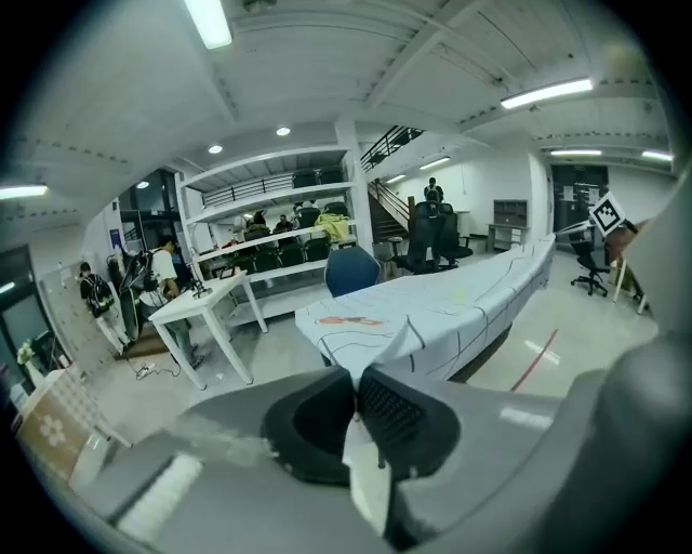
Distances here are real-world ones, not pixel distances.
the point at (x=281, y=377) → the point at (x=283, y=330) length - 0.67 m.
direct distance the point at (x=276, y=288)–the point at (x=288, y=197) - 1.34 m.
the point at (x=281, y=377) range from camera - 1.13 m.
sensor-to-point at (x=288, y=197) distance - 1.58 m.
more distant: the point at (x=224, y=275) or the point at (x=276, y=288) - The point at (x=276, y=288).
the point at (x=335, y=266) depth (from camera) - 1.20 m.
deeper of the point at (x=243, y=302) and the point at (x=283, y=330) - The point at (x=243, y=302).
